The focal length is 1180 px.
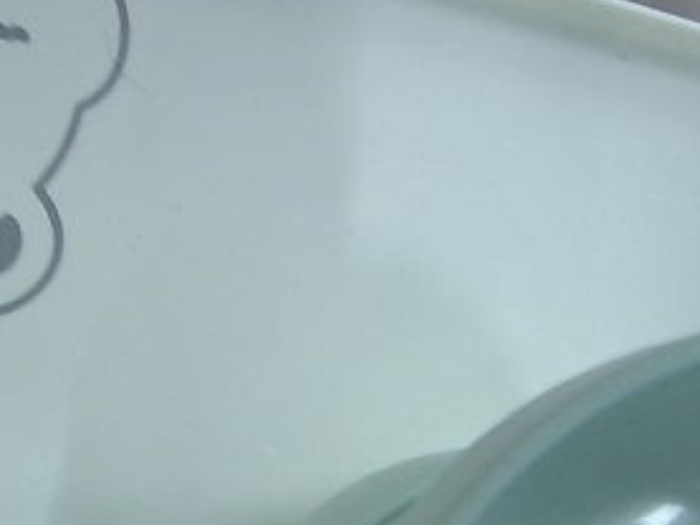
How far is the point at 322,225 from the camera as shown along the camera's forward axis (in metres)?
0.299

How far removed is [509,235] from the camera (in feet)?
1.067

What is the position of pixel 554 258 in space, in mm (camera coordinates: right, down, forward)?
(56, -1, 333)

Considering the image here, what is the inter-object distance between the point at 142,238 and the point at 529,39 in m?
0.121

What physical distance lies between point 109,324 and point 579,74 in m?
0.149

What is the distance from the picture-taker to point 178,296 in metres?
0.283

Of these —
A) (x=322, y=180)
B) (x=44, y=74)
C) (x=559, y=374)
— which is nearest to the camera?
(x=44, y=74)

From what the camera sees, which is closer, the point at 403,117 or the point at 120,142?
the point at 120,142

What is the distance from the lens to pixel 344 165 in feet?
0.986

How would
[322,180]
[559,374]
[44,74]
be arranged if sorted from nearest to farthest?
[44,74]
[322,180]
[559,374]

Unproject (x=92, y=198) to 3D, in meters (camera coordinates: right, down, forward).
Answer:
(-0.060, -0.015, 0.271)

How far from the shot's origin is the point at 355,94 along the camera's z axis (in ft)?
0.985

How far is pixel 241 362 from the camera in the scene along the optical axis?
0.292 metres

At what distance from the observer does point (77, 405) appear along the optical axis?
27.3 centimetres

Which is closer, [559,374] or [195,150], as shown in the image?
[195,150]

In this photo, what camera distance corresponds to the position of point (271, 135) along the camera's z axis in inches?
11.44

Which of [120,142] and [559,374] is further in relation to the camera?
[559,374]

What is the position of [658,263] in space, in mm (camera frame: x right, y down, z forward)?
(88, 0, 349)

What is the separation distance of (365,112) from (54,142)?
0.267ft

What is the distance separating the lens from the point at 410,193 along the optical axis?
12.21 inches

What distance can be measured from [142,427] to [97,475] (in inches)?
0.61

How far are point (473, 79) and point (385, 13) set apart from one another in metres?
0.031

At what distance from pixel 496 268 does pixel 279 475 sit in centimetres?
8.2
